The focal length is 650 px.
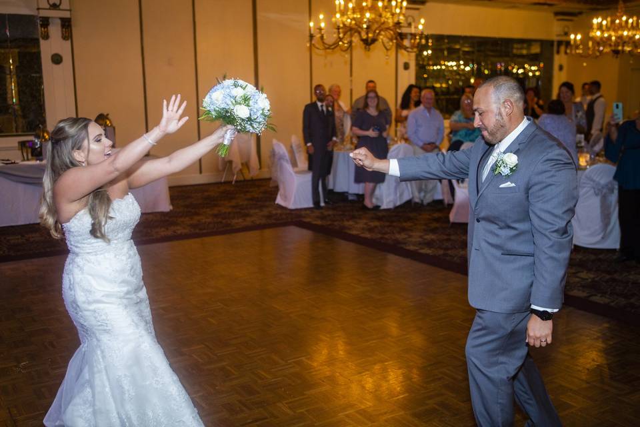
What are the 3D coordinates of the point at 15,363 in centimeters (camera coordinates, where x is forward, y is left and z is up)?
(402, 189, -93)

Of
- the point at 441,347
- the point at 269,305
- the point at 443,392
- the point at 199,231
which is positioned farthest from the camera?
the point at 199,231

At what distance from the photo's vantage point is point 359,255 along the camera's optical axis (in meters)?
6.77

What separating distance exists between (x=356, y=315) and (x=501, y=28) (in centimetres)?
1310

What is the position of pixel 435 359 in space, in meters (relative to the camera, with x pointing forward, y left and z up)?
(4.01, -0.71, -0.90)

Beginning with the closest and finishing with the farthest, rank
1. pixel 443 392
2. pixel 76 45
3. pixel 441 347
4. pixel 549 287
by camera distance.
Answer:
pixel 549 287
pixel 443 392
pixel 441 347
pixel 76 45

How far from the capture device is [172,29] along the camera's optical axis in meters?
11.8

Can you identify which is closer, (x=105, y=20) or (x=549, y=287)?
(x=549, y=287)

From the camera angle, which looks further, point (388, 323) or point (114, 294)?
point (388, 323)

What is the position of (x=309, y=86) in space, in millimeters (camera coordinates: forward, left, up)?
(13281, 225, 2598)

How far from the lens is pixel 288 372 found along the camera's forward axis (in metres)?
3.85

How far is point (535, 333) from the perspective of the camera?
95.8 inches

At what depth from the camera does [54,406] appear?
2.99 meters

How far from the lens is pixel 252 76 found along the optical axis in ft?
41.6

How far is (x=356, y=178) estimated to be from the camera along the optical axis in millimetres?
9312

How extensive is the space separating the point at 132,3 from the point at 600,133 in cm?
799

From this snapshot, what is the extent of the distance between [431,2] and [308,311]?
11531 millimetres

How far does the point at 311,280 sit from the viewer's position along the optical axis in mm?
5840

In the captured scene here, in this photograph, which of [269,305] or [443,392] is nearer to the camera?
[443,392]

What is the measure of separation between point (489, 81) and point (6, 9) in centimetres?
980

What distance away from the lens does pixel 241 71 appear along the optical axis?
41.1 ft

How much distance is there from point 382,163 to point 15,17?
924 centimetres

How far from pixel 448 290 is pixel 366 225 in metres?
2.85
